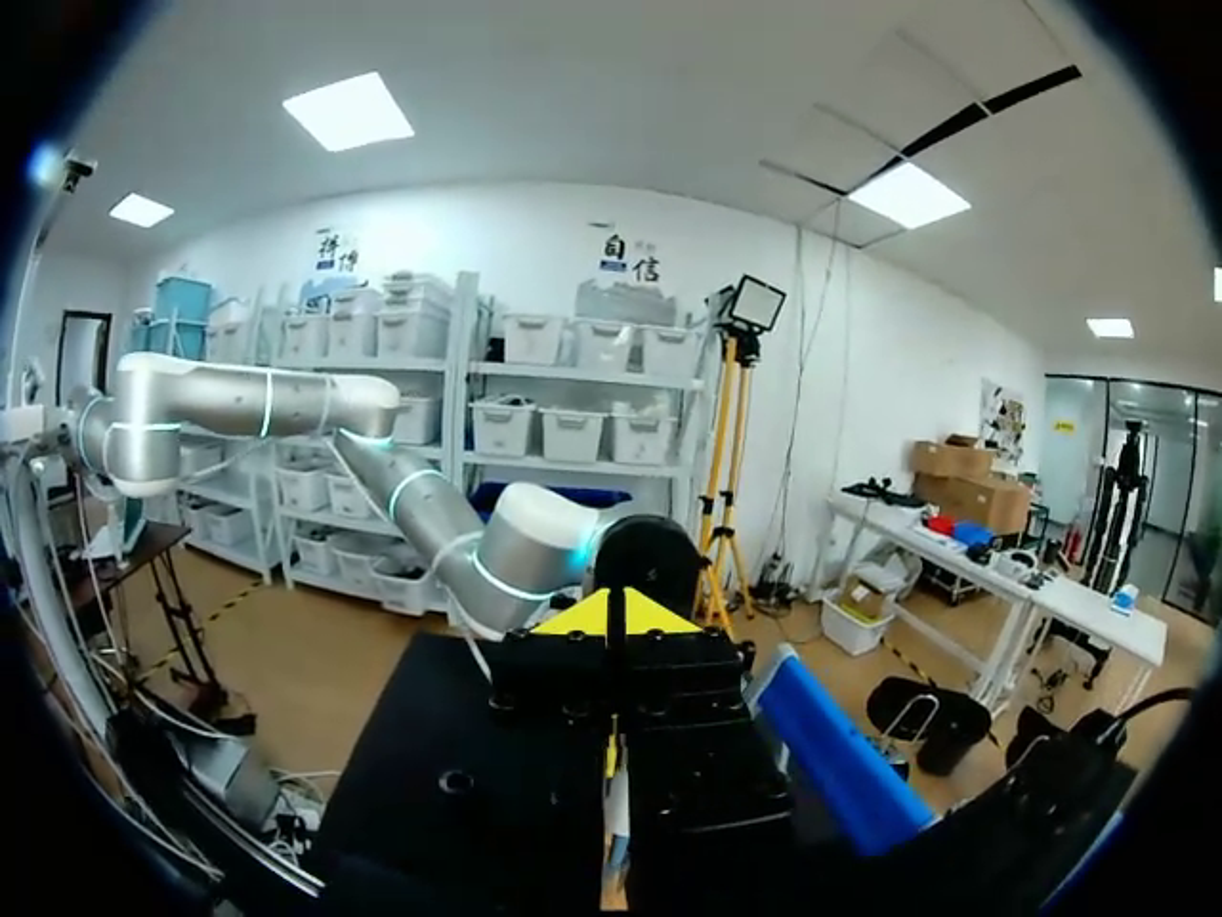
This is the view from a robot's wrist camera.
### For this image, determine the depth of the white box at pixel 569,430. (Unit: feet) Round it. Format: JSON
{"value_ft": 6}

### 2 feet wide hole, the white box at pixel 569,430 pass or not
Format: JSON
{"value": true}

